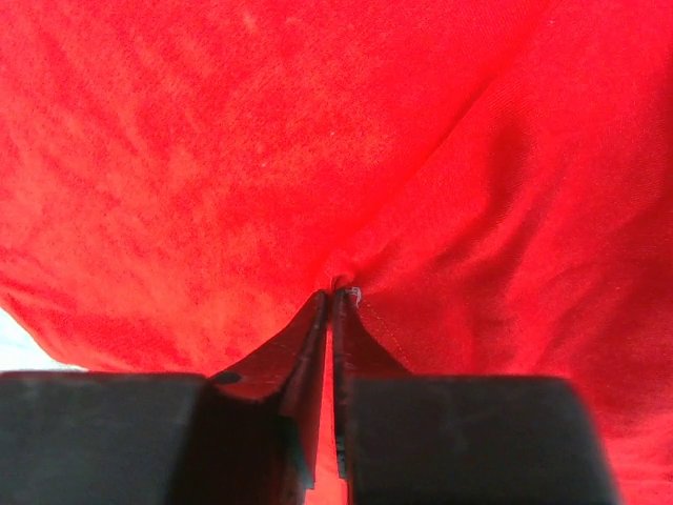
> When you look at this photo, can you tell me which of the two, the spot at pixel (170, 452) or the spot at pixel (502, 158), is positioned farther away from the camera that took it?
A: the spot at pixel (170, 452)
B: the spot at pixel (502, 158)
B
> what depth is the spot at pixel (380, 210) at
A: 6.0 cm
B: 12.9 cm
B
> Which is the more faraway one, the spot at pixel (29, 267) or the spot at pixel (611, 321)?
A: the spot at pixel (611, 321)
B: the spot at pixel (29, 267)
B
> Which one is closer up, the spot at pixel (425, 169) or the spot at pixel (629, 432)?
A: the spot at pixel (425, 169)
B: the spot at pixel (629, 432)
A
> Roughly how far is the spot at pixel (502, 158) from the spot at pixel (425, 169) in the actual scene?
2.1 cm.
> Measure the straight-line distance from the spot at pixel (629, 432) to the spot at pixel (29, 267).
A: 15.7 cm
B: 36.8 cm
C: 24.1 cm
C
